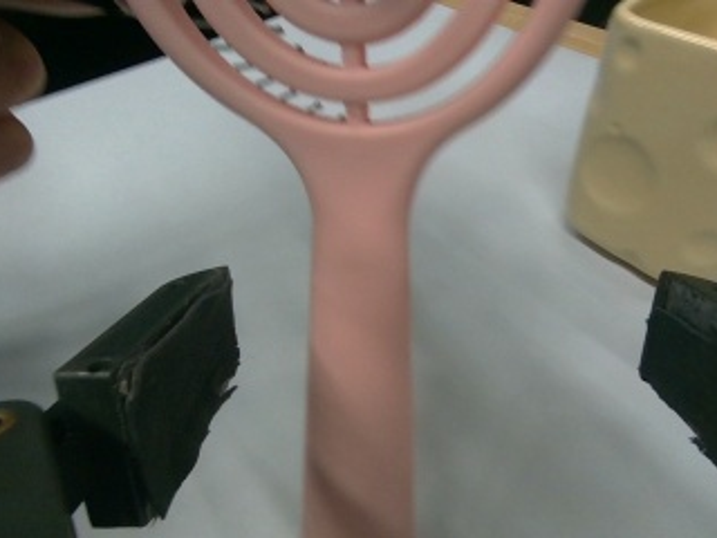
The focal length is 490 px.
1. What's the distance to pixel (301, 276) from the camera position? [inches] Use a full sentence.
Relative to the camera, pixel (301, 276) sits at a depth of 10.0 in.
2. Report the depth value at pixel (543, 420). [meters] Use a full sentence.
The distance between the lens and pixel (543, 420) is 0.188 m.
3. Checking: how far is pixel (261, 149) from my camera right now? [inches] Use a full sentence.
Pixel (261, 149) lies at roughly 13.3 in from the camera.
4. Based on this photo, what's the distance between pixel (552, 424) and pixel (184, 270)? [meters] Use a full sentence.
The segment joining pixel (552, 424) and pixel (184, 270) has a length of 0.197 m.
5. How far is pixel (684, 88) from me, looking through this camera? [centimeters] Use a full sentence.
Measured from the camera, pixel (684, 88) is 16.5 cm away.
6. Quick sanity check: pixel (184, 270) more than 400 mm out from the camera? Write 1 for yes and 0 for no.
0
